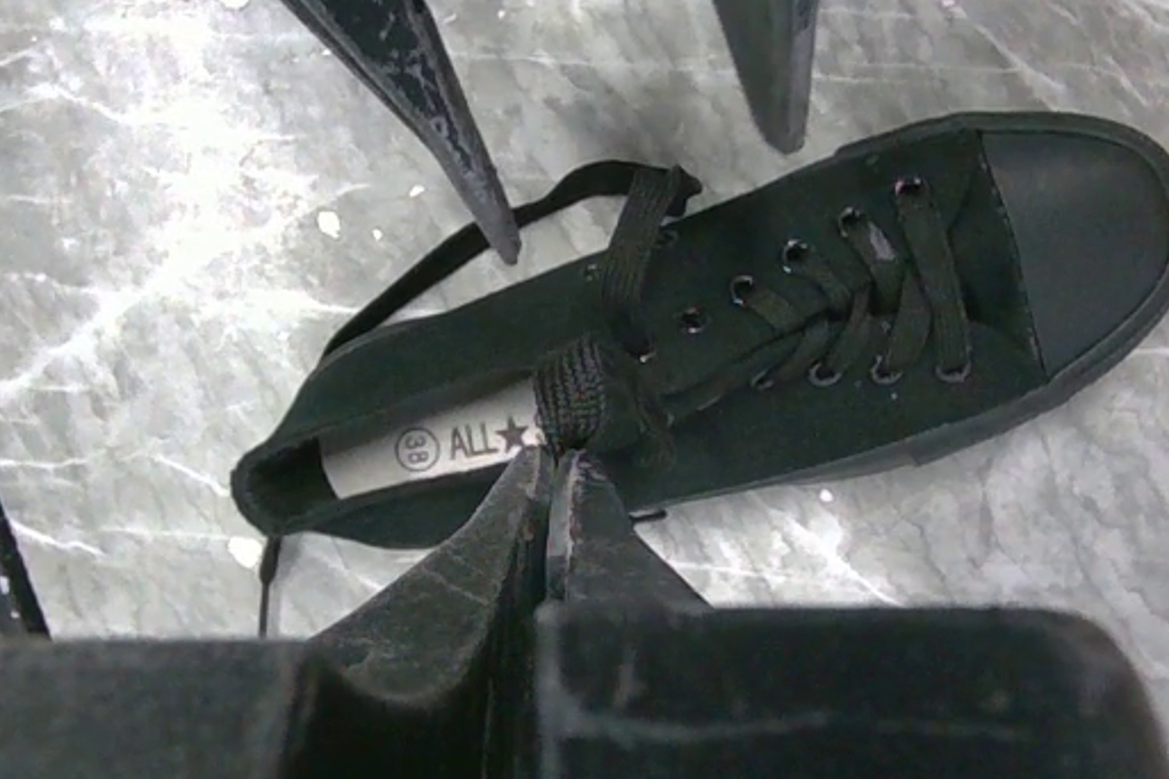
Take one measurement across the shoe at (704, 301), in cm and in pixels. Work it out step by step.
True span ≈ 9.2 cm
Edge pixels: (683, 174), (737, 488)
Span in pixels = sqrt((737 - 683)^2 + (488 - 174)^2) = 319 px
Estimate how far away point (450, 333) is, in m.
0.256
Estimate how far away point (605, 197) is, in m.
0.296
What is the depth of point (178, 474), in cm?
31.2
